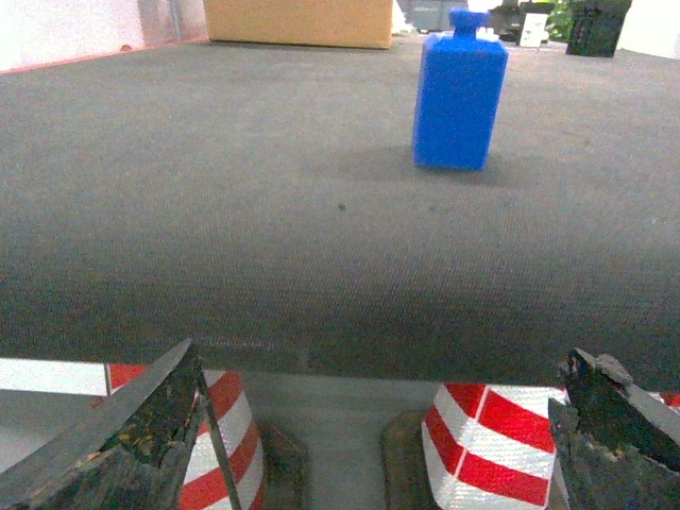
From the camera's viewpoint, the closer of the point at (363, 296) and the point at (79, 479) is the point at (79, 479).
The range from the camera to the point at (456, 318) is 0.191 meters.
The straight-line distance between the point at (79, 479) and the point at (48, 188) is 0.233 meters.
Of the point at (48, 188) and the point at (412, 271), the one farther from the camera is the point at (48, 188).
The z-distance from the camera to the point at (46, 239) is 0.204 meters.
From where the picture was taken, the point at (50, 284) is about 0.201 meters away.
Going straight from the point at (456, 318) to the point at (46, 239) covers 0.197 meters.
